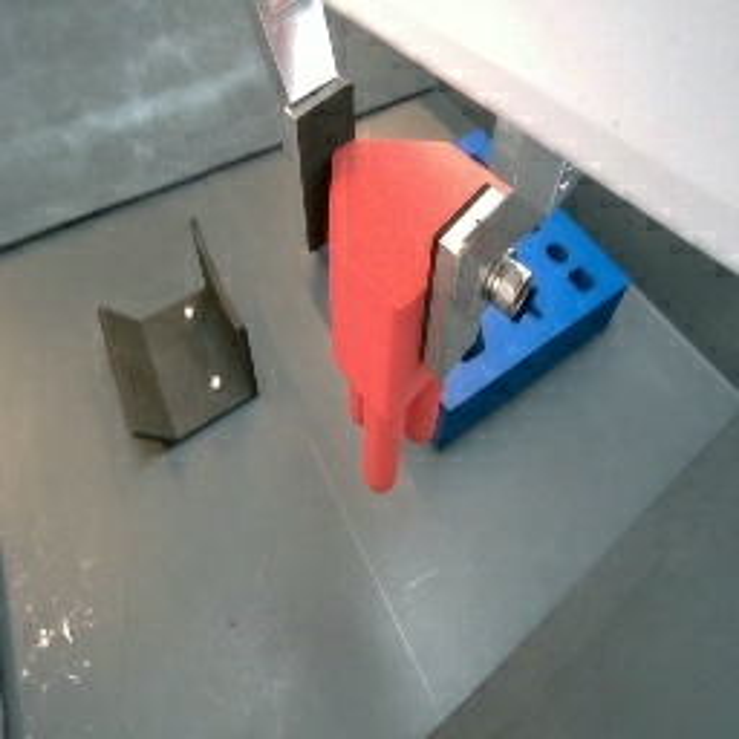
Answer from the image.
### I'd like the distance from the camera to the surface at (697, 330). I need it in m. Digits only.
0.463

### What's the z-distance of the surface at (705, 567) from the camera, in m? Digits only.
0.306

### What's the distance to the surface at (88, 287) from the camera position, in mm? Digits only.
478

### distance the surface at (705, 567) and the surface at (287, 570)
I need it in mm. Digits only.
297

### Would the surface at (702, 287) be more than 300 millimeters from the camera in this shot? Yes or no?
Yes

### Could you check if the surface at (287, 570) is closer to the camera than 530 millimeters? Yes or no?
Yes

